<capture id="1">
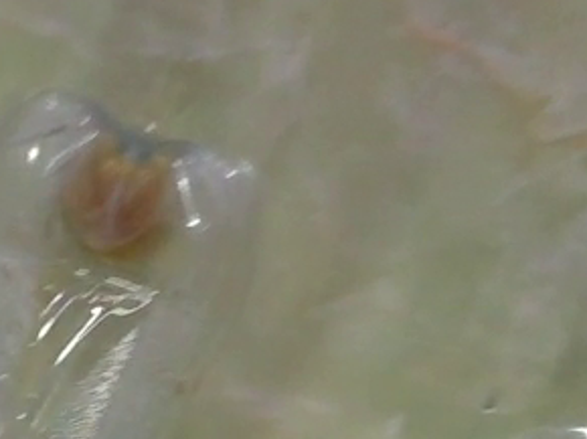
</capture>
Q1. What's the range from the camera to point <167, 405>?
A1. 19.6 cm

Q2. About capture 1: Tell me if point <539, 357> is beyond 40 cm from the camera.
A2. no

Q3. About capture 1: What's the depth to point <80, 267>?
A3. 18.8 cm

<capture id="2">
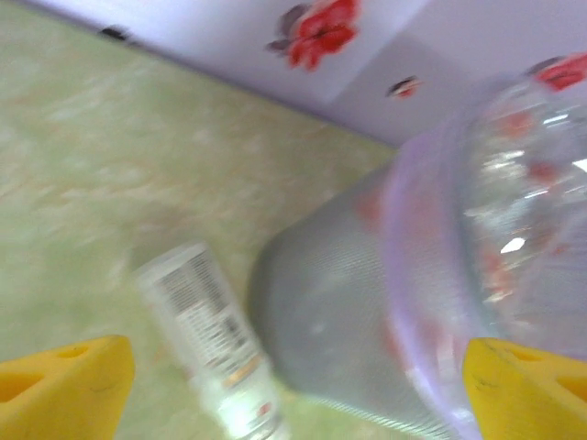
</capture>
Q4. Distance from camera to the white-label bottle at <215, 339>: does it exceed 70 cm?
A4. no

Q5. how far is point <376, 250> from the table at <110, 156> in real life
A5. 28.2 cm

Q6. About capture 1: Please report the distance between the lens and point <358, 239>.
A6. 20.0 cm

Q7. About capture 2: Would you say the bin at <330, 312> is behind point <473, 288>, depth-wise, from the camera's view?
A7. yes

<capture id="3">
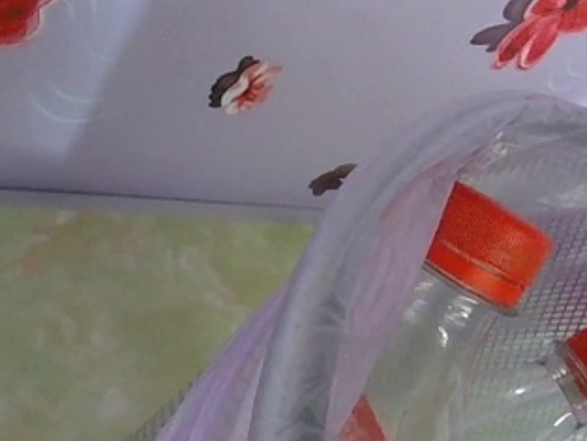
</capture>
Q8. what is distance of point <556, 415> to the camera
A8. 23.3 cm

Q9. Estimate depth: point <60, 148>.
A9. 40.9 cm

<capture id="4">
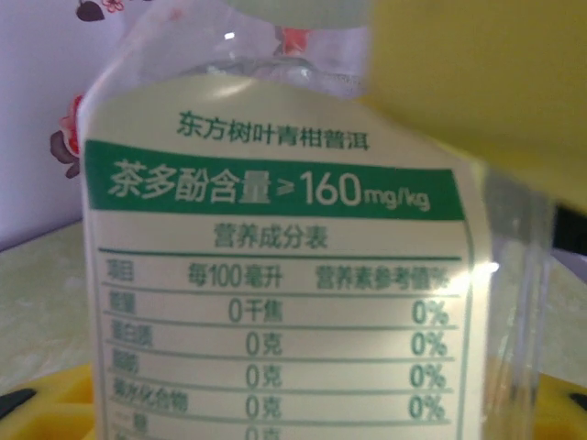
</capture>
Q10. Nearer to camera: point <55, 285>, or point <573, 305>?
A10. point <55, 285>

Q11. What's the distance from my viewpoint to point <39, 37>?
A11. 34.3 cm

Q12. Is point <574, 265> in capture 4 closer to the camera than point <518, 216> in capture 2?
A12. no

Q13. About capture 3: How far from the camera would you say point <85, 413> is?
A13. 36.4 cm

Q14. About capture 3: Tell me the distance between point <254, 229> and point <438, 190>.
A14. 36.4 cm

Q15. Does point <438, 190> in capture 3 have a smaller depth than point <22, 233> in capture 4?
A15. yes

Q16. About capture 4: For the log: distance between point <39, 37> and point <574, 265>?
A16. 85.5 cm

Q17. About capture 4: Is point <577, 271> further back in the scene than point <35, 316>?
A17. yes

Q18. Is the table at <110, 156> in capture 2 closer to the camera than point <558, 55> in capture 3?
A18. yes

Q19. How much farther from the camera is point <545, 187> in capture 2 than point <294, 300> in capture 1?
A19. 12.1 cm

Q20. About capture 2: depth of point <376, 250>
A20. 23.2 cm

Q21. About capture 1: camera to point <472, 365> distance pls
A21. 21.0 cm

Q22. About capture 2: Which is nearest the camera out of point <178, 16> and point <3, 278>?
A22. point <3, 278>

